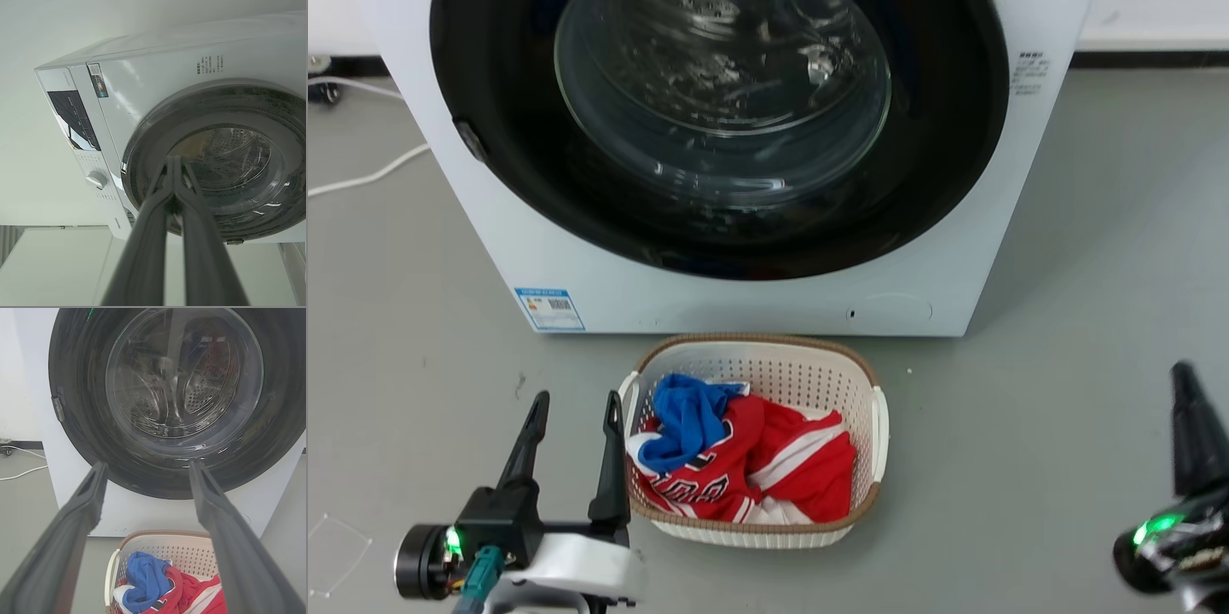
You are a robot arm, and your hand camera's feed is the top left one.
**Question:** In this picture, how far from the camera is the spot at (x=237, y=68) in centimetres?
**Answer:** about 35.7 cm

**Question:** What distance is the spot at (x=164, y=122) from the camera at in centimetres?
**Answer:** about 38.3 cm

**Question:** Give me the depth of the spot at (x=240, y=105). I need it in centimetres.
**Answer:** about 35.2 cm

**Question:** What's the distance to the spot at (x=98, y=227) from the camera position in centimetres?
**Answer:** about 159.8 cm

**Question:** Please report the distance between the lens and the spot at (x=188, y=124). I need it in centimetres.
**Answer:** about 39.3 cm

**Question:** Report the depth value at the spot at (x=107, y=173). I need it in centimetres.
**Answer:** about 56.3 cm

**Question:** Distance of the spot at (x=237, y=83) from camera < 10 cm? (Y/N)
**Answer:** N

